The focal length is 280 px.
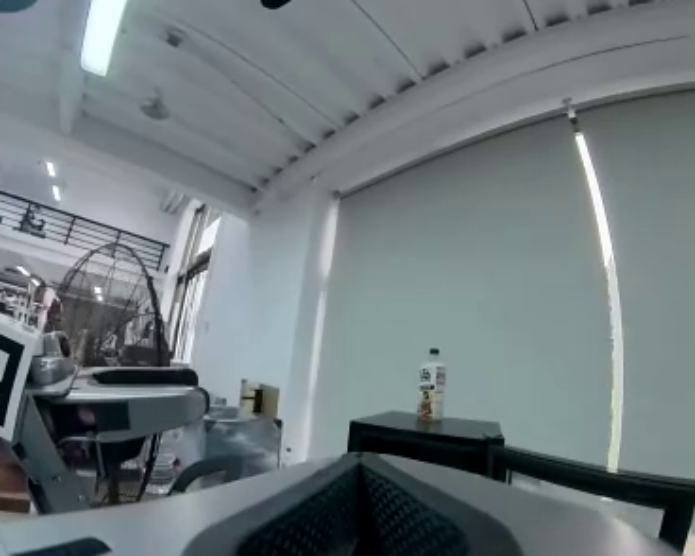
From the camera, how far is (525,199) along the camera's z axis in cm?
146.2

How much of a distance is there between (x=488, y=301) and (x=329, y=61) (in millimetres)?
1927

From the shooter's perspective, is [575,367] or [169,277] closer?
[575,367]

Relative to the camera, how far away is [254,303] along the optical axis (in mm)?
2858

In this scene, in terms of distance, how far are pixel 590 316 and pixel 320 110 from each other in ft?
7.879

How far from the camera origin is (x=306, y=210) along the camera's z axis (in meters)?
2.634

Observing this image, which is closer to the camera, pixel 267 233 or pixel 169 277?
pixel 267 233

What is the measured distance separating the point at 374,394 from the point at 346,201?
1.730 meters

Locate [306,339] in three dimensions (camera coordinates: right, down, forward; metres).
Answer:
(-0.335, 0.496, 2.270)

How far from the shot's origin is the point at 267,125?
2.483m

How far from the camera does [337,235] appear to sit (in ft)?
8.539

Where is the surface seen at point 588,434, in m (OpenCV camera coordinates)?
(1.081, 0.665, 0.908)

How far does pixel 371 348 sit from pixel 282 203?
6.299ft

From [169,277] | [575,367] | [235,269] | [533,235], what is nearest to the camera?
[575,367]

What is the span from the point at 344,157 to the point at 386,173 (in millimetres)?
411

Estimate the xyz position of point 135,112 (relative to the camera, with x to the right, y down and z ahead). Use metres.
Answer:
(-2.031, -1.646, 2.249)

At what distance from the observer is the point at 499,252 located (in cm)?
149.4

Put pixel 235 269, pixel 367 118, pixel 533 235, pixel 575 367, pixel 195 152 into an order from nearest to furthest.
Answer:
pixel 575 367 → pixel 533 235 → pixel 367 118 → pixel 195 152 → pixel 235 269

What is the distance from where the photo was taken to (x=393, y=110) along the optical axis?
2.012 m

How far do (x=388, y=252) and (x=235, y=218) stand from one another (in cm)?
284.8

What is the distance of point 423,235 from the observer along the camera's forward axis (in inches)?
75.01

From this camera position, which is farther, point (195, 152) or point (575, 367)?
point (195, 152)

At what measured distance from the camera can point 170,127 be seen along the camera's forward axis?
2478mm
